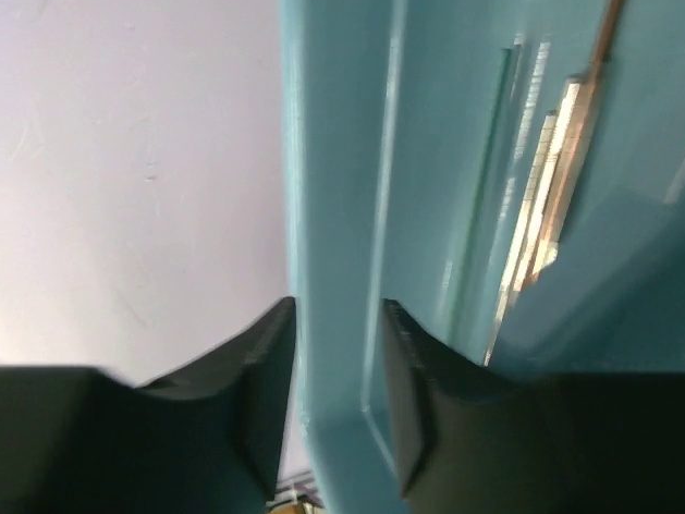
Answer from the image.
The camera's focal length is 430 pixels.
1. what depth is the point at column 161, row 439 at
Use mm. Tell me briefly.
Maybe 50 millimetres.
2. The point at column 354, row 163 or the point at column 575, row 212: which one is farther away from the camera? Tell me briefly.
The point at column 354, row 163 is further.
3. Judging from the image, how far is the point at column 575, row 212 from the point at column 335, row 109 (mm)? Tell me briefly.
Close to 96 millimetres.
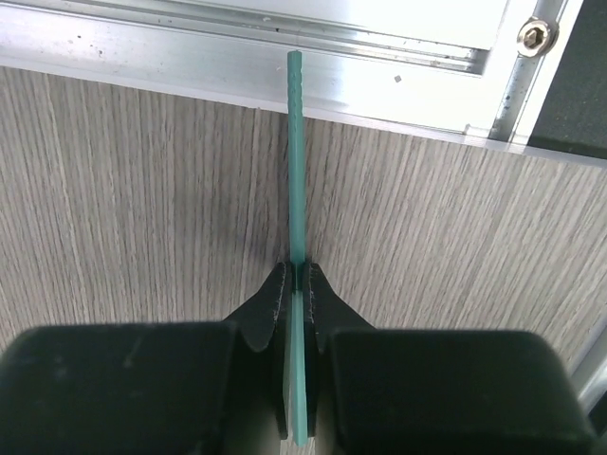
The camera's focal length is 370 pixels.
4. what depth is the point at column 515, row 22 at
Use mm. Tell me briefly.
Maybe 123 millimetres.
5. Judging from the image, how far is the point at column 153, row 246 from the point at column 540, row 153 (mm)? Tell me briefly.
Close to 151 millimetres.
